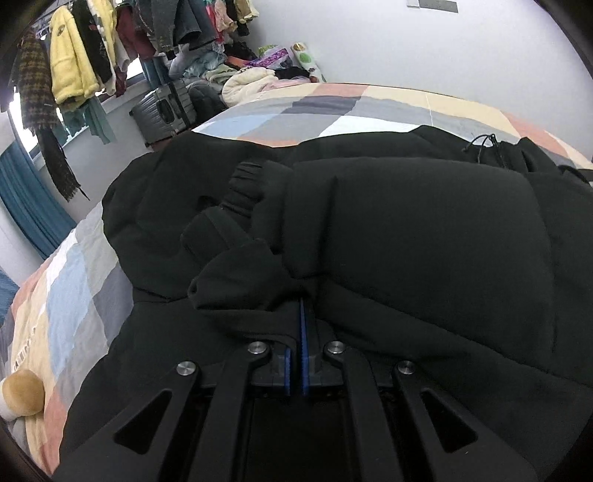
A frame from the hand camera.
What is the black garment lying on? A bed with a patchwork-patterned cover
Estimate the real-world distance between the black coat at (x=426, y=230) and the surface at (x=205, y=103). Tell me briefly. Roughly 183.0 cm.
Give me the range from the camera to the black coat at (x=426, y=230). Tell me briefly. I'd estimate 9.0 cm.
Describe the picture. A gripper reaches toward a black garment spread on a bed with a multicoloured patchwork cover, with hanging clothes, a suitcase and a pile of clothing in the background.
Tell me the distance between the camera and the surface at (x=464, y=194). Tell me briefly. I'd estimate 8.4 cm.
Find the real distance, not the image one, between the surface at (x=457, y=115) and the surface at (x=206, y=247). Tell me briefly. Just about 58.8 cm.
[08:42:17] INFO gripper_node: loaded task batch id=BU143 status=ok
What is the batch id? BU143
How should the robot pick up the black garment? Pinch a loose fold of the fabric firmly and lift it slowly so it doesn't slip or snag.
